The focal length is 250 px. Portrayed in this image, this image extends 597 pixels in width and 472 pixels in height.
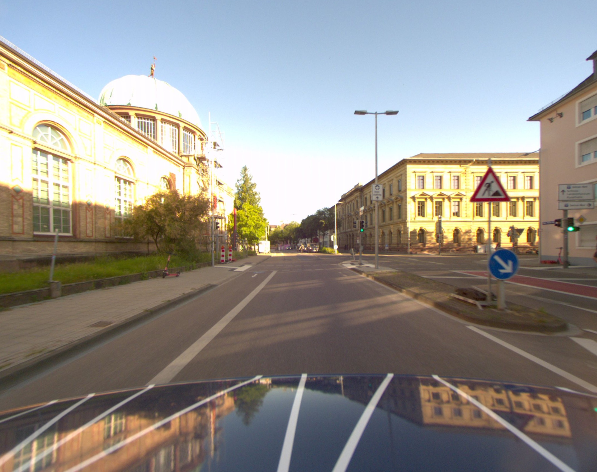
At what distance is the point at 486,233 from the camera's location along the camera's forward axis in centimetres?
4390

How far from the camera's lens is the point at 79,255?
14477mm

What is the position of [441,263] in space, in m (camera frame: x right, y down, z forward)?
(11.68, 2.23, 20.36)

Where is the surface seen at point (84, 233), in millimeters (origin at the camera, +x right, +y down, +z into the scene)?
(-12259, -101, 15017)

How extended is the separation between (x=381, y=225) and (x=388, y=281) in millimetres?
47386

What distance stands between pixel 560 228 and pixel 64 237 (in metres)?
31.1

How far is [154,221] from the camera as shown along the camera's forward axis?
15.0 metres

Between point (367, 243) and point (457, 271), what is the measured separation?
49562 mm

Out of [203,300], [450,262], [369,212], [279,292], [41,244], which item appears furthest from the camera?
[369,212]

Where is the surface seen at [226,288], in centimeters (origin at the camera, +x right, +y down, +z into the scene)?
(-300, 219, 1063)

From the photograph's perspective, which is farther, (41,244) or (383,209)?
(383,209)

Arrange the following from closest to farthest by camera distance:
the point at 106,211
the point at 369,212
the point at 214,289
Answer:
the point at 214,289, the point at 106,211, the point at 369,212

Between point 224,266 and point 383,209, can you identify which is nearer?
point 224,266

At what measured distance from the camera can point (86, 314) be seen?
20.1ft

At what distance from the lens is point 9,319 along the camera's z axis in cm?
570

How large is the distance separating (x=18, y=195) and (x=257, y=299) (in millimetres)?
12315

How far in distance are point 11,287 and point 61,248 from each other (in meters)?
7.75

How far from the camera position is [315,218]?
56.4 metres

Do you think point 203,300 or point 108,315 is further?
point 203,300

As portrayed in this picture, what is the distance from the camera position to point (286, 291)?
9256mm

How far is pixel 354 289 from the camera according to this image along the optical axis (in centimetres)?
871

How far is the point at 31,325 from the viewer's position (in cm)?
526

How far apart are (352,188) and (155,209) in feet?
209
